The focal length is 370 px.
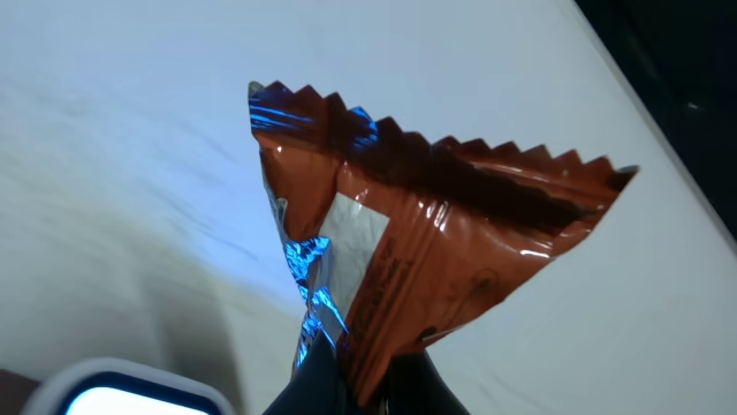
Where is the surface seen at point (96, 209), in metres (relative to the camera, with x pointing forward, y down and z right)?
(0.182, 0.002, -0.132)

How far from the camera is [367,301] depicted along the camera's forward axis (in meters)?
0.072

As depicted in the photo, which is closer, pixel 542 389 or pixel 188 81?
pixel 188 81

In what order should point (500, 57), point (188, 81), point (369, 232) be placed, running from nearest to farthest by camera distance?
point (369, 232) < point (188, 81) < point (500, 57)

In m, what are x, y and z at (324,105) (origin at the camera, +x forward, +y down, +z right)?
(0.078, -0.021, -0.009)

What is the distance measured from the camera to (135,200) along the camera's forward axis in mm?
183

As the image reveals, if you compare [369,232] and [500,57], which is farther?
[500,57]

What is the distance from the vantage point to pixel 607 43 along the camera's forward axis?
0.192 metres

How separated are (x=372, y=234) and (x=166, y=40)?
14.3 centimetres

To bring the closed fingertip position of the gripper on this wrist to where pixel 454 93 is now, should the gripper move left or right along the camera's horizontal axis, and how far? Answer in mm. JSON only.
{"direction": "right", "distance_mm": 46}

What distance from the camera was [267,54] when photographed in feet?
0.547

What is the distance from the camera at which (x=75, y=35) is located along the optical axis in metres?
0.151

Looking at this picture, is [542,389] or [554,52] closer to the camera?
[554,52]

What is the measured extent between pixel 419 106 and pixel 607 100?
0.358ft

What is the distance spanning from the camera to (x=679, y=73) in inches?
8.07

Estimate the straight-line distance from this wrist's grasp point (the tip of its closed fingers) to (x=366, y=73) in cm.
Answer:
12.9

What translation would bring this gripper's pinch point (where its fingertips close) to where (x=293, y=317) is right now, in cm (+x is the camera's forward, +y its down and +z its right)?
(13.8, 3.5, -4.5)

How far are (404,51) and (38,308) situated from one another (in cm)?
23.3

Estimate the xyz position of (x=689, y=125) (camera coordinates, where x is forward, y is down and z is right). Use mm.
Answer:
(222, -48, 194)

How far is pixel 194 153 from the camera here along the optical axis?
0.179 m

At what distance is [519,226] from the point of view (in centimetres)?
7.1

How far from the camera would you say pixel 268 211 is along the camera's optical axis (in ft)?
0.655

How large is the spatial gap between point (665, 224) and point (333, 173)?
281 mm

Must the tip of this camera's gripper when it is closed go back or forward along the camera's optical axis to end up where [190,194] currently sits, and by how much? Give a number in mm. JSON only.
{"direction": "forward", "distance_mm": 93}

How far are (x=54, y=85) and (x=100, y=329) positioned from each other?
5.25 inches

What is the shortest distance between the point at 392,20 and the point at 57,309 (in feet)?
0.753

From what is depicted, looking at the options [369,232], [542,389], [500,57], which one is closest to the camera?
[369,232]
